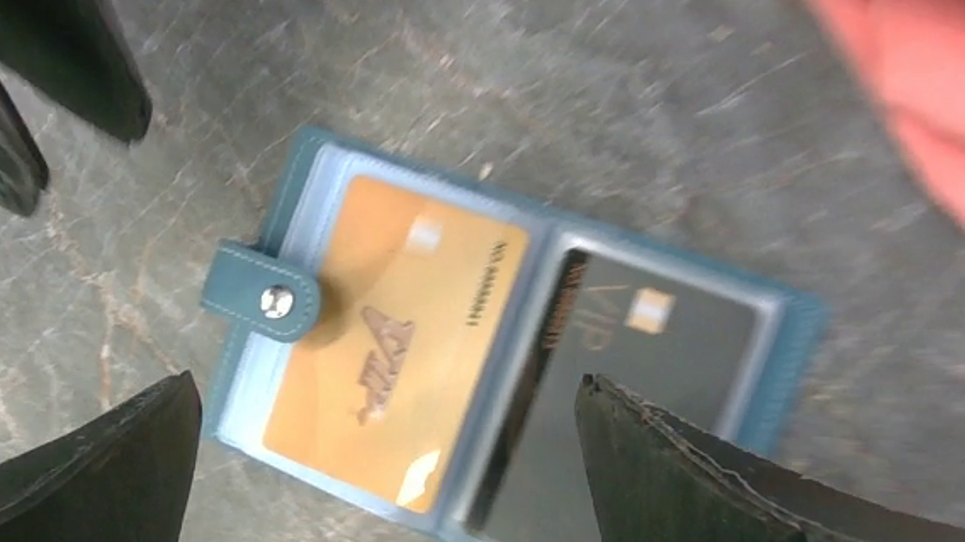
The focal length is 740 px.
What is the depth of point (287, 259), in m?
0.217
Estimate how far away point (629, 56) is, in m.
0.209
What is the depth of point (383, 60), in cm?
22.5
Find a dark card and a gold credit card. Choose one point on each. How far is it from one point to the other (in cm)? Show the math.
Dark card: pixel (639, 328), depth ≈ 20.2 cm
Gold credit card: pixel (425, 257), depth ≈ 20.9 cm
Offset across the image ≈ 6.2 cm
Depth offset = 20.9 − 20.2 = 0.7 cm
Straight-line distance = √(offset across the image² + depth offset²) = √(6.2² + 0.7²) = 6.2 cm
